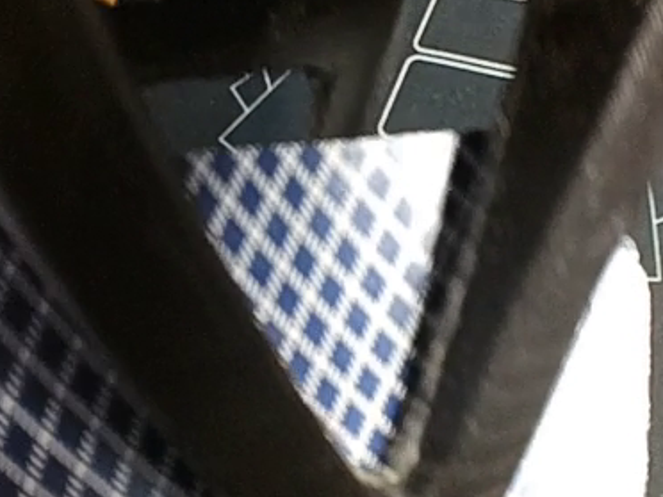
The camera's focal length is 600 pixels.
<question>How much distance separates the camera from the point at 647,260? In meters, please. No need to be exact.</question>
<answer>I'd estimate 0.15 m.</answer>
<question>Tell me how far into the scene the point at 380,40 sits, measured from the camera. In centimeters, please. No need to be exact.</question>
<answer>Maybe 10 cm.</answer>
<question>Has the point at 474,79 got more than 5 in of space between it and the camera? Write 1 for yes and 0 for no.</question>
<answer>1</answer>
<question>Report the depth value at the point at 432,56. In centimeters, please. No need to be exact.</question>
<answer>It's 19 cm away.</answer>
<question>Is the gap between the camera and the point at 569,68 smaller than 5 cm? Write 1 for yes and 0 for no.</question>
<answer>1</answer>
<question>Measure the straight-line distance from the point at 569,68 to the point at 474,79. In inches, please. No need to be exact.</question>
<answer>It's about 6 in.</answer>
